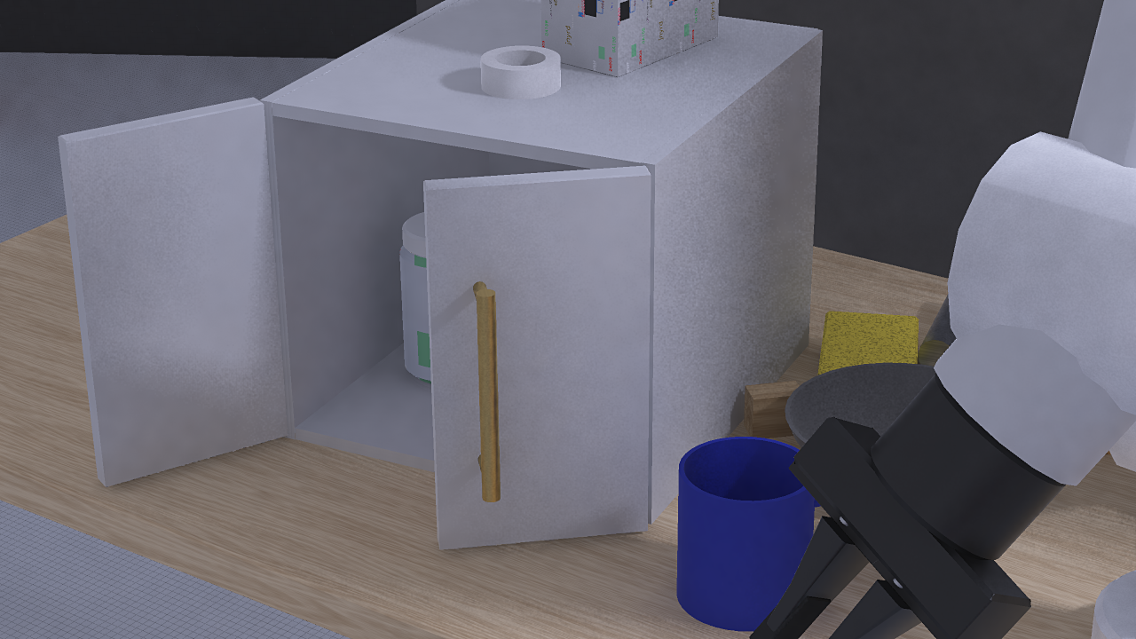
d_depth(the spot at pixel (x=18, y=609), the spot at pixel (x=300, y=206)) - 4.3 feet.
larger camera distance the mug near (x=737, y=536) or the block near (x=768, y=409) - The block.
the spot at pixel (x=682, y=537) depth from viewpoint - 4.0 feet.
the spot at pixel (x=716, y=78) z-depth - 4.5 feet.
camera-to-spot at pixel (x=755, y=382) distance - 4.8 feet.
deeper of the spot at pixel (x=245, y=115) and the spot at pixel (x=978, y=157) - The spot at pixel (x=978, y=157).
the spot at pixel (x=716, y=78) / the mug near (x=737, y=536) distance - 1.1 feet.
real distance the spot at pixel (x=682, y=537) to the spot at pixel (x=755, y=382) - 0.9 feet.
